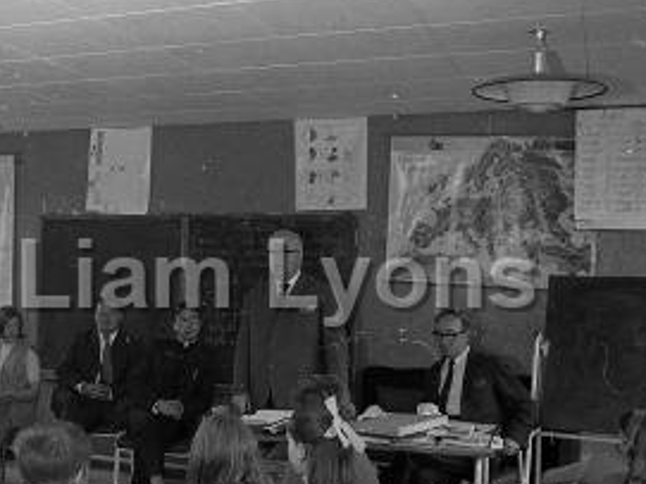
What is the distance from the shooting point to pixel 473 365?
5970 mm

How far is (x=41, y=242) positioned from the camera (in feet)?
27.2

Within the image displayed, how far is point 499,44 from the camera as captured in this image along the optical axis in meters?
4.99

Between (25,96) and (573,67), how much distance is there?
3425 millimetres

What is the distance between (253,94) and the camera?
6.45 metres

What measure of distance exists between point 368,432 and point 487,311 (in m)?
2.46

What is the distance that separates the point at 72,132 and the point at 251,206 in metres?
1.75

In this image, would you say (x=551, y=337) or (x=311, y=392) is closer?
(x=311, y=392)

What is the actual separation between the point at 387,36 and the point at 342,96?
171 cm

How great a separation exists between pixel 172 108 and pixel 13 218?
224 cm

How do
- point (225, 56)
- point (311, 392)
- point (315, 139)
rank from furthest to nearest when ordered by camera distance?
point (315, 139) → point (225, 56) → point (311, 392)

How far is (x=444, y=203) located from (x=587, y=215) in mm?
963

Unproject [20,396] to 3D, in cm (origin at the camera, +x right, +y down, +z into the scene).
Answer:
(-191, 98, 611)

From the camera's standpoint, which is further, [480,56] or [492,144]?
[492,144]

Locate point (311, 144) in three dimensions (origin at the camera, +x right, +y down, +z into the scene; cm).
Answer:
(-10, -73, 751)

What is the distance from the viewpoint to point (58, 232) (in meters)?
8.24

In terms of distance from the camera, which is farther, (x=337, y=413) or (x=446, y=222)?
(x=446, y=222)

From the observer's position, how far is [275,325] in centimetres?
683

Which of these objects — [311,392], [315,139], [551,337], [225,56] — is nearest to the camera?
[311,392]

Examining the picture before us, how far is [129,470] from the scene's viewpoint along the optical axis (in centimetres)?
717

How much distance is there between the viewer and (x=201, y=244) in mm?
7762

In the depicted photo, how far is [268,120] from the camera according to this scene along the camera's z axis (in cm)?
762

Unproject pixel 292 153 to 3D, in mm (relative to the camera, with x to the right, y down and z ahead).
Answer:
(-242, -669, 7600)
